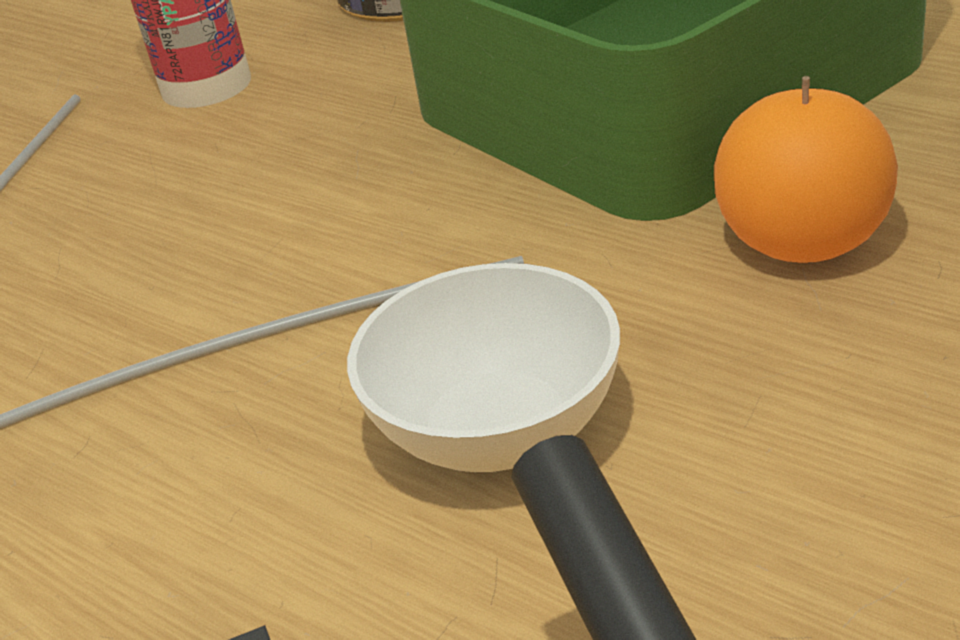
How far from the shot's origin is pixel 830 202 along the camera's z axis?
1.502 feet

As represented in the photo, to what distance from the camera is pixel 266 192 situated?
1.967ft

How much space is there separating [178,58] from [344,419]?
28.8 centimetres

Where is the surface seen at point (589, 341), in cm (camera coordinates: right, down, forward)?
(3.8, 0.7, 44.4)

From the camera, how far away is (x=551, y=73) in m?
0.528

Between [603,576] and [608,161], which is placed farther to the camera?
[608,161]

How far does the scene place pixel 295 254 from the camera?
553 mm

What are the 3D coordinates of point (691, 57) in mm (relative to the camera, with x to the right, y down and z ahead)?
(82, -102, 496)

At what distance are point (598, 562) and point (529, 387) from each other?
6.17 inches

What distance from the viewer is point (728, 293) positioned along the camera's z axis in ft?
1.603

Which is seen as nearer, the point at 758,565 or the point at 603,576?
the point at 603,576

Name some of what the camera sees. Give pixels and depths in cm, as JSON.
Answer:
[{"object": "bowl", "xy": [485, 363], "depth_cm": 46.5}]

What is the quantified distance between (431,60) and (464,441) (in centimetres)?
26.1

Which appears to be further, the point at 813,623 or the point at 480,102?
the point at 480,102

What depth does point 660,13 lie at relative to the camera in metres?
0.687

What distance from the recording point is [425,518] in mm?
416

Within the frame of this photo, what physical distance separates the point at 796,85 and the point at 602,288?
13.2 cm

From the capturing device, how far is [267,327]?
1.659 ft
